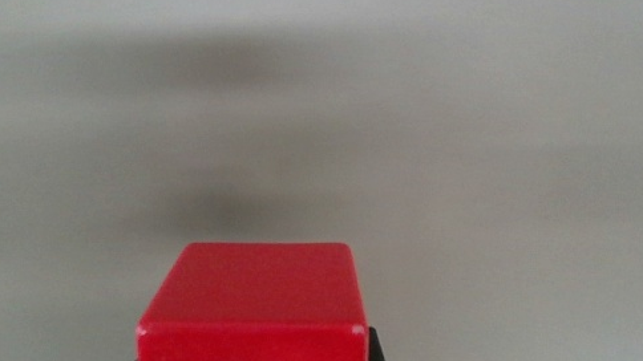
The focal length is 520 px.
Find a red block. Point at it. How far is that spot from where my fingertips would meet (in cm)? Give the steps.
Where the fingertips would meet: pixel (265, 353), depth ≈ 16.4 cm
Red block: pixel (254, 328), depth ≈ 11.1 cm
Ahead = object depth − fingertip depth = 11.1 − 16.4 = -5.3 cm
Right of the fingertips ≈ 0.1 cm
Down from the fingertips ≈ -2.6 cm
Straight-line distance = √(ahead² + right² + down²) = √((-5.3)² + 0.1² + (-2.6)²) = 5.9 cm
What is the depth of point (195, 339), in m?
0.111
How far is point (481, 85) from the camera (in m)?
0.297
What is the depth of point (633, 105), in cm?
31.1
